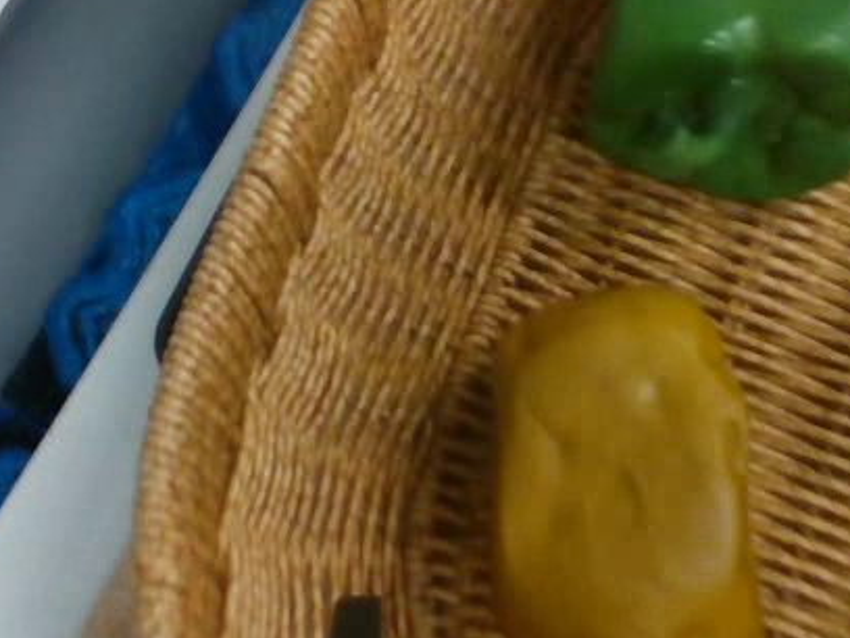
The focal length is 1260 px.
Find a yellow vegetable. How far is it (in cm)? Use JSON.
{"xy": [628, 501], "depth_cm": 24.6}
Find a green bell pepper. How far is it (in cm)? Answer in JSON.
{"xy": [753, 44], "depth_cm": 26.4}
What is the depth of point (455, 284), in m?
0.31
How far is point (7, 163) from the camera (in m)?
0.55
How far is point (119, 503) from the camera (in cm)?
32.3
